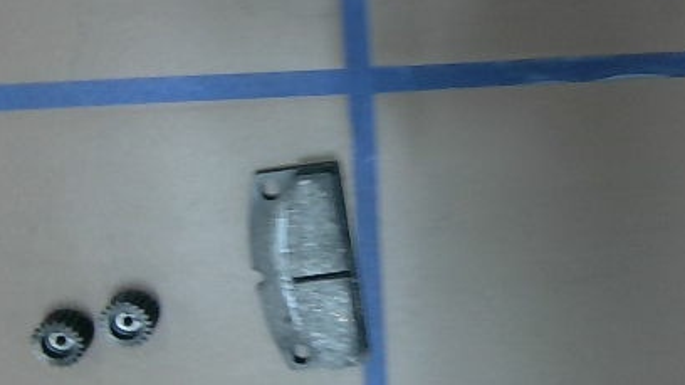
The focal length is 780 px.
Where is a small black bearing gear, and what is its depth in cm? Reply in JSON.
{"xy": [62, 337], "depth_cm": 32.0}
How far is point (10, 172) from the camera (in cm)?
30.3
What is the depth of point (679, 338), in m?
0.344
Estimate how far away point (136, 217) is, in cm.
31.2
